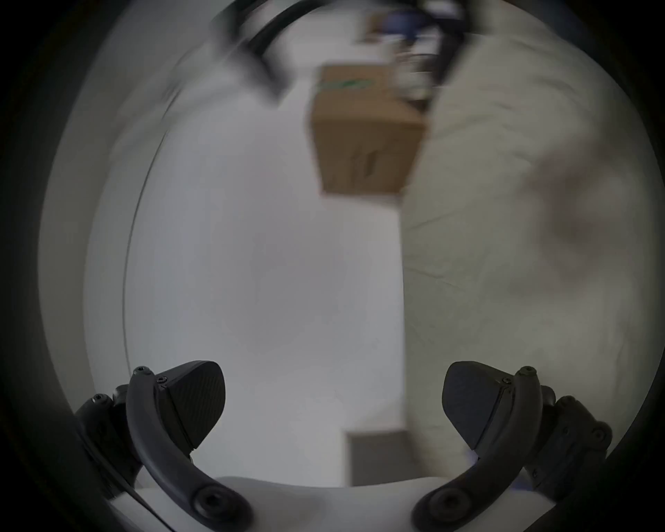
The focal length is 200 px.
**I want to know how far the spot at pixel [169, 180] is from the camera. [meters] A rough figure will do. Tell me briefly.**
The spot at pixel [169, 180] sits 1.31 meters from the camera.

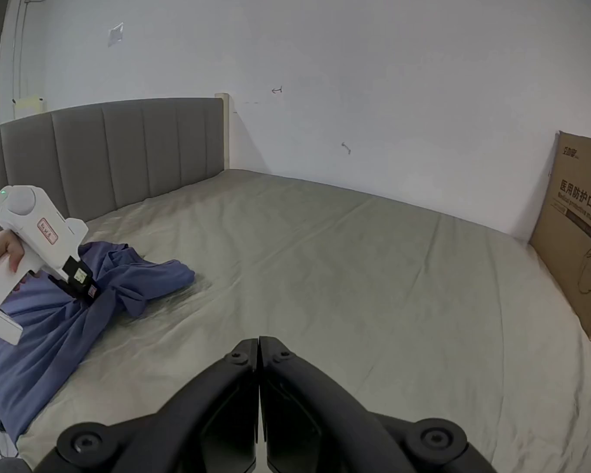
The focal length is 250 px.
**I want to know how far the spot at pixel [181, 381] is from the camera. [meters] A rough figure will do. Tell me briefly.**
The spot at pixel [181, 381] sits 0.25 meters from the camera.

